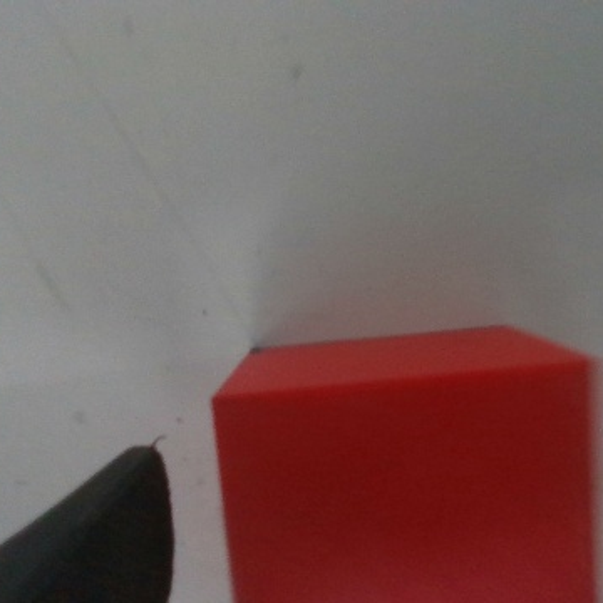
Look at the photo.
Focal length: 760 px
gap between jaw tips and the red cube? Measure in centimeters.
1.3
